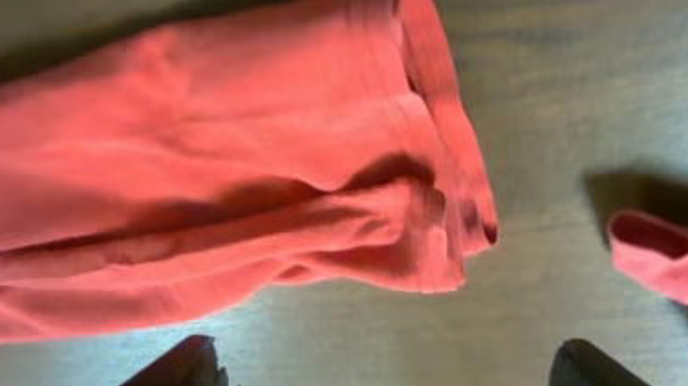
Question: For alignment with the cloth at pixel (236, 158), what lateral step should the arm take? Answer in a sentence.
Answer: For the fingers to line up with the cloth at pixel (236, 158), the hand should shift 6.3 centimeters to the left.

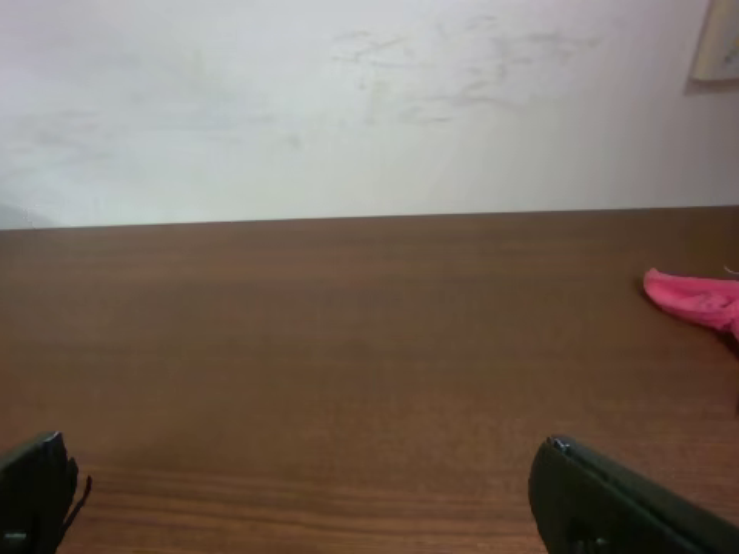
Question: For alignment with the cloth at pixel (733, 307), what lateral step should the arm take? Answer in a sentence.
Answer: For the fingers to line up with the cloth at pixel (733, 307), the hand should shift 31.6 centimeters to the right.

